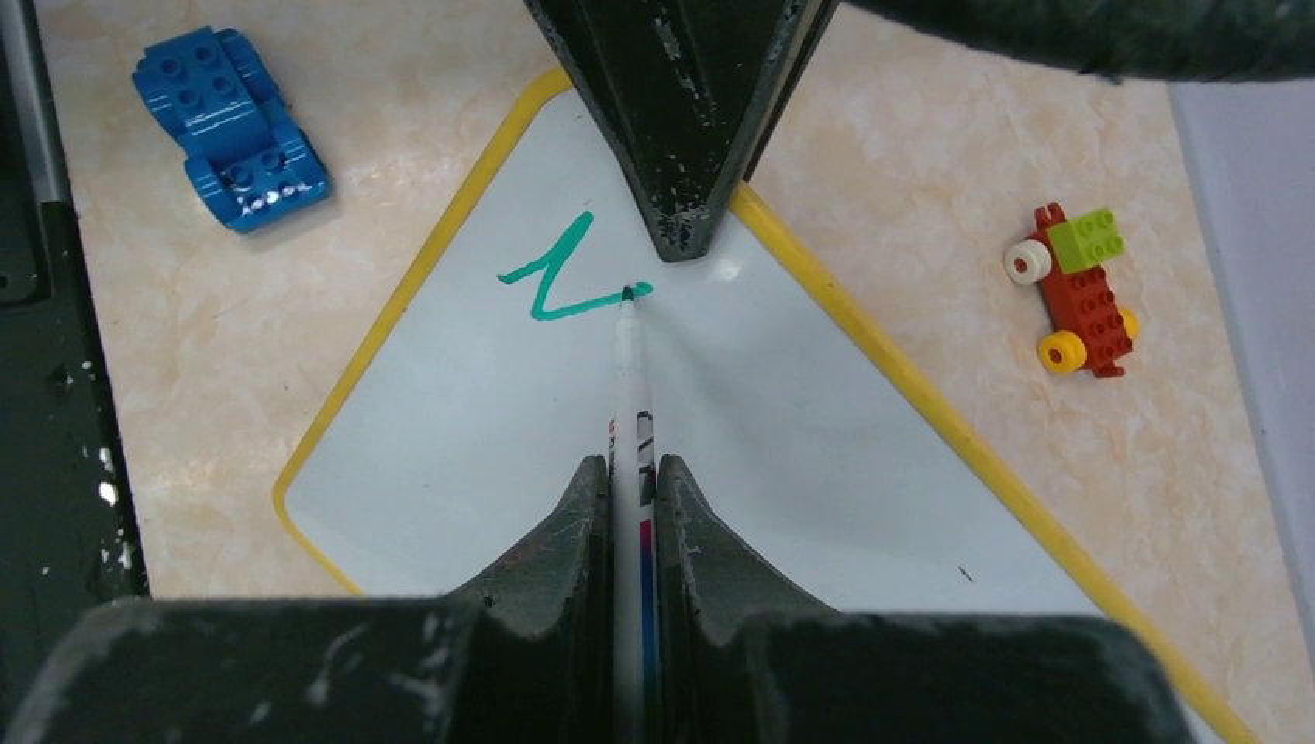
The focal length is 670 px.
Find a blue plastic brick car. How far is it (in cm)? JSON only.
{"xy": [207, 89], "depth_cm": 31.7}
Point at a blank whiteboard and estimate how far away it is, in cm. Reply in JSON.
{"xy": [458, 425], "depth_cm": 24.0}
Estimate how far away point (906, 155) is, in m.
0.44
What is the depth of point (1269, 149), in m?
0.46
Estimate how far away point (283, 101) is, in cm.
35.5
